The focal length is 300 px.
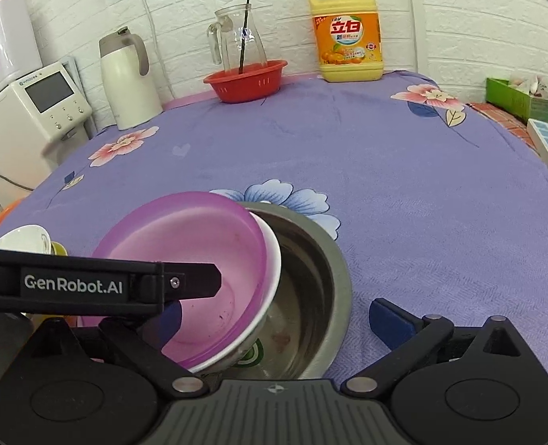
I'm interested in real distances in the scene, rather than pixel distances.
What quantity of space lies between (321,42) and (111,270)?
0.645 meters

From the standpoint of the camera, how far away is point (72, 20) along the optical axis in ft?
1.894

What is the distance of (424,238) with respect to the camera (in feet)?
0.621

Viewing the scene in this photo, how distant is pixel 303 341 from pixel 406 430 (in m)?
0.108

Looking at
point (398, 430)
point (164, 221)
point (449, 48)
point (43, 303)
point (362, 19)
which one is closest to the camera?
point (398, 430)

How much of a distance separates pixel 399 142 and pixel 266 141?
0.169 m

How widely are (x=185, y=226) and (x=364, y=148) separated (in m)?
0.234

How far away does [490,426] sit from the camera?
0.035 m

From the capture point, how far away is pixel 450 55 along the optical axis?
59.5 cm

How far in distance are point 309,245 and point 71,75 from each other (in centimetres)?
95.7

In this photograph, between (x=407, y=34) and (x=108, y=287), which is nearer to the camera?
(x=108, y=287)

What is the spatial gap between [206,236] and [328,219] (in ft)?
0.352

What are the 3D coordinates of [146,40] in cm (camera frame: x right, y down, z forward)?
(-35.0, -50.0, 64.5)

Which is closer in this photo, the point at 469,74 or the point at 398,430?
the point at 398,430

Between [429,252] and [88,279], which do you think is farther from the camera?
[429,252]

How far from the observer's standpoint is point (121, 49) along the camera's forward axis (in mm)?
559

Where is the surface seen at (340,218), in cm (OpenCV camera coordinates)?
(5.1, -0.3, 22.4)

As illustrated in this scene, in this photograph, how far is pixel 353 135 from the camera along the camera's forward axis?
13.47 inches

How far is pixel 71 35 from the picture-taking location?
2.002 ft

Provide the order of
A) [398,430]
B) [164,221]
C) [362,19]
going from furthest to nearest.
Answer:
[362,19] → [164,221] → [398,430]

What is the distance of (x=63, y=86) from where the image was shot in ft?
2.120

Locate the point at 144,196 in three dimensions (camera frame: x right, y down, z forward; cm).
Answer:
(-15.3, -3.1, 32.6)

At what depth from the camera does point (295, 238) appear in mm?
158
